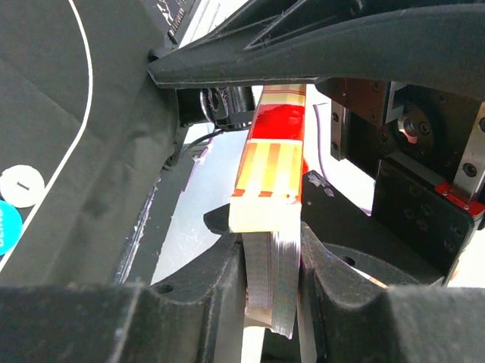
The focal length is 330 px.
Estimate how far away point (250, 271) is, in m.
0.112
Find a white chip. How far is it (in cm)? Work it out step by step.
Position in the image: (20, 181)
Edge pixels: (21, 165), (21, 207)
Span in pixels = 207 - 165 = 42 px
Real span: about 3.9 cm
Distance = focal length * real span / span in pixels = 330 * 3.9 / 42 = 30.6 cm
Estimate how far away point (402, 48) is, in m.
0.093
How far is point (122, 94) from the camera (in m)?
0.425
